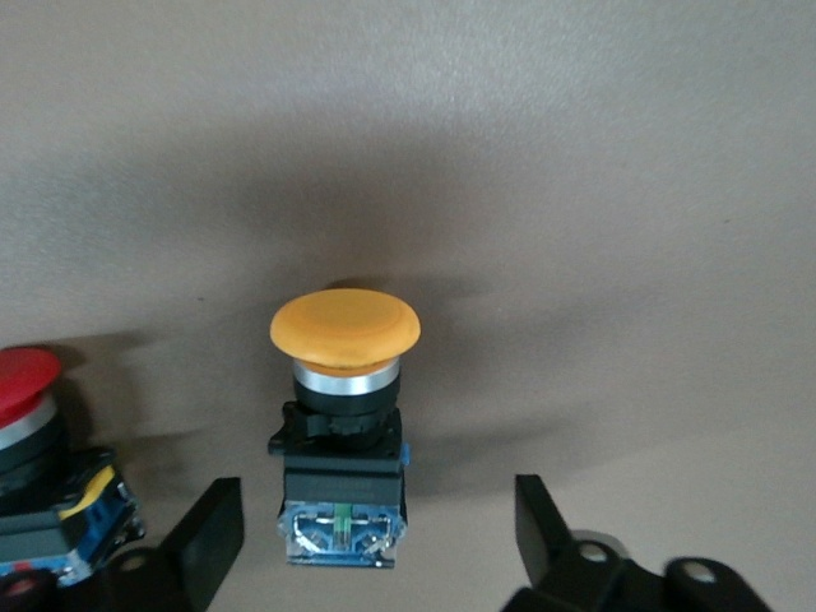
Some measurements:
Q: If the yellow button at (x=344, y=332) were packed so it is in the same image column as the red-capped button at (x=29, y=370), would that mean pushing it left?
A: yes
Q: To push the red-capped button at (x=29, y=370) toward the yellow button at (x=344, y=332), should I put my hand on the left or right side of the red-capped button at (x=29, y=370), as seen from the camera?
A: left
